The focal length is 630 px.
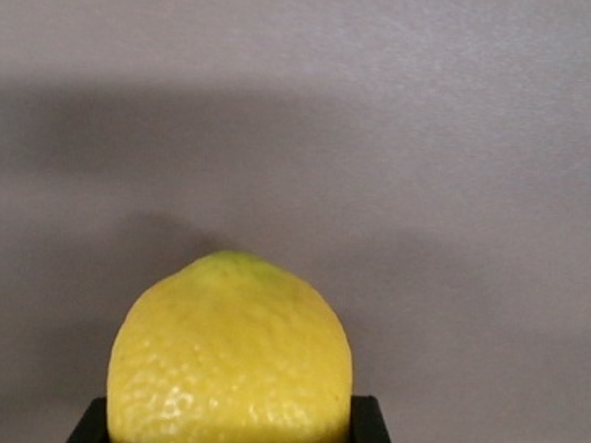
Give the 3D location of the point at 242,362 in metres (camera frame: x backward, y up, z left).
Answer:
(-0.126, -0.028, 0.011)

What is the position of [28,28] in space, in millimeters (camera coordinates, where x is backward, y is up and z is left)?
(-193, 61, 84)

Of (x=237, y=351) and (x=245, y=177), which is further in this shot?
(x=245, y=177)

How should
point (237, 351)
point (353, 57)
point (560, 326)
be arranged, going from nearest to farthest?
point (237, 351) → point (353, 57) → point (560, 326)

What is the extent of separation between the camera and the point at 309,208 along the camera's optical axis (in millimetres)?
207

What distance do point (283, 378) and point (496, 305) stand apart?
113mm

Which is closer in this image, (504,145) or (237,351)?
(237,351)

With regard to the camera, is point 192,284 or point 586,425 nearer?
point 192,284

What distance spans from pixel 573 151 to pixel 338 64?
0.268ft

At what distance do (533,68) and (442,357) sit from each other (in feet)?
0.33

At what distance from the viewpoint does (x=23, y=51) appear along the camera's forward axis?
19.4 centimetres

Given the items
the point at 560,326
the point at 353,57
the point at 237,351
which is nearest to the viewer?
the point at 237,351

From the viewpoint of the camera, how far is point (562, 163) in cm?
20.6

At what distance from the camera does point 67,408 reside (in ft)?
0.72

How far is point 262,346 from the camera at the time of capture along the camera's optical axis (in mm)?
128

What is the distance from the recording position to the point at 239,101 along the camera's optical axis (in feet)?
0.65

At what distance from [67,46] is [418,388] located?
16.4cm

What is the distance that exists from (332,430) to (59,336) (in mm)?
121

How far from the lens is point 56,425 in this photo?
8.74 inches

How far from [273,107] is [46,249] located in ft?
0.29

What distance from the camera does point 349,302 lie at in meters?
0.21

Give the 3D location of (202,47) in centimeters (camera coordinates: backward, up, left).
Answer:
(-19.5, 5.5, 2.9)

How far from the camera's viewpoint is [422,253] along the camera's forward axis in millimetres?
211
